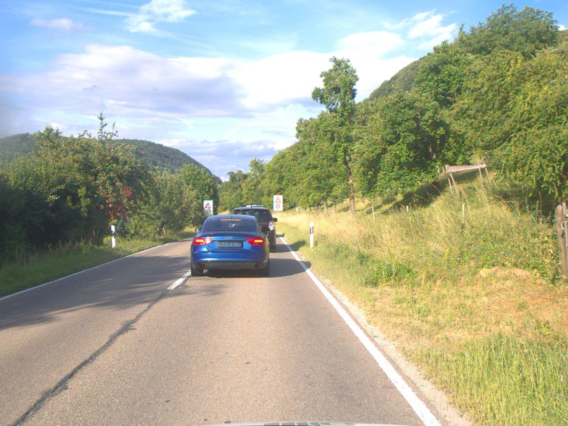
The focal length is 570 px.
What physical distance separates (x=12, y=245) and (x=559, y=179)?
18.1m

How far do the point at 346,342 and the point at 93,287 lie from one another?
22.0 ft

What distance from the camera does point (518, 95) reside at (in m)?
17.0

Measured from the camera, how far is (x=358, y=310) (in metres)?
8.98

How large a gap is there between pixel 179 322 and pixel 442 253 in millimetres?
7049

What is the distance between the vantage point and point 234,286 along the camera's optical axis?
11.6 metres

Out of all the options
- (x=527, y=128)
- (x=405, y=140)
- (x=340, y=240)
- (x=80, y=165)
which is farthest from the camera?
(x=405, y=140)

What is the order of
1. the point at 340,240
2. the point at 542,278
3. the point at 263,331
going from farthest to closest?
the point at 340,240
the point at 542,278
the point at 263,331

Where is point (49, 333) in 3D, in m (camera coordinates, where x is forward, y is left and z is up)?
(7.13, 2.92, -1.43)

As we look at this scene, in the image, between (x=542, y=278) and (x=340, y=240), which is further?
(x=340, y=240)

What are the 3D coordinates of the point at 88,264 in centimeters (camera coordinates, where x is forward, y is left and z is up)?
(1659, 567, -142)

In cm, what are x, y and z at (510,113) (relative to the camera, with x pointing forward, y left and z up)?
(1644, -649, 271)

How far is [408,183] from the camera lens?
30.1 m

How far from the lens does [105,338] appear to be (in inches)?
270

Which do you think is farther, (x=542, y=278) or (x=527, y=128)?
(x=527, y=128)

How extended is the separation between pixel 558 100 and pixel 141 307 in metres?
13.5

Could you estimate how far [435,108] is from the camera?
2949cm

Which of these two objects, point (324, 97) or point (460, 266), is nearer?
point (460, 266)

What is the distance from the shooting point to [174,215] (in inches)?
2090

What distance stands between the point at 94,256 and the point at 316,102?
2084 centimetres

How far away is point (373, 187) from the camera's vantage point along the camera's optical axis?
32.1 m

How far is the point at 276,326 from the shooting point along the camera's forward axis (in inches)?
297

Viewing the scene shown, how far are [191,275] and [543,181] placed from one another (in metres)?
9.53
